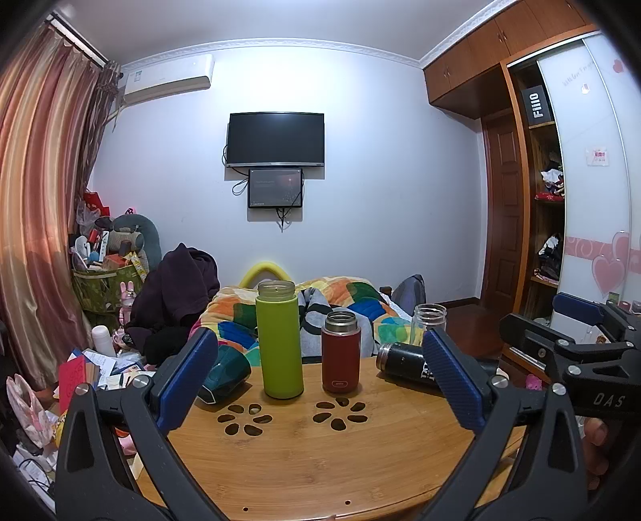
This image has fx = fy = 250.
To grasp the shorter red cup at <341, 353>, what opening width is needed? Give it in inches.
around 2 inches
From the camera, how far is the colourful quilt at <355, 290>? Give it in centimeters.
around 108 centimeters
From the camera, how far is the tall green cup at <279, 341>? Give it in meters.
around 0.33 meters
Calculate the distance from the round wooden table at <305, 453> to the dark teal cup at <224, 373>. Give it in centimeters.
around 17 centimeters
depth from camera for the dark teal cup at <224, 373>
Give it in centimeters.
around 32 centimeters
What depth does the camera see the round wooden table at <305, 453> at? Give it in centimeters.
around 22 centimeters
